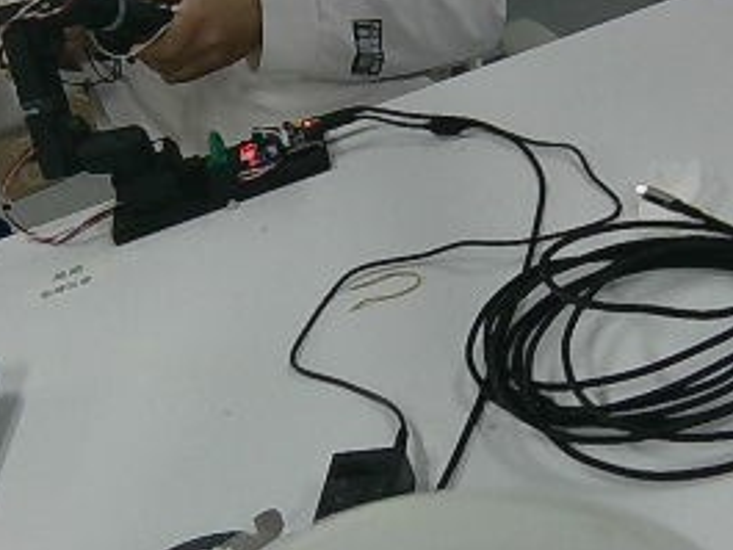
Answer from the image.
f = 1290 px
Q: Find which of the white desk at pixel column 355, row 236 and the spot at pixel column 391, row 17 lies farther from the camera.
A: the spot at pixel column 391, row 17
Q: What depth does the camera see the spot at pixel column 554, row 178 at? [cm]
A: 96.5 cm
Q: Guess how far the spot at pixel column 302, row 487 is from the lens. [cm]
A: 78.2 cm
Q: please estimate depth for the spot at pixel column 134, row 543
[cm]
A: 78.9 cm
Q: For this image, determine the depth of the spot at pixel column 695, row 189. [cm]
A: 88.7 cm
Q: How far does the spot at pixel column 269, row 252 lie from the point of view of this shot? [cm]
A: 101.3 cm
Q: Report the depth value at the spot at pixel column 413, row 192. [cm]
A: 101.6 cm
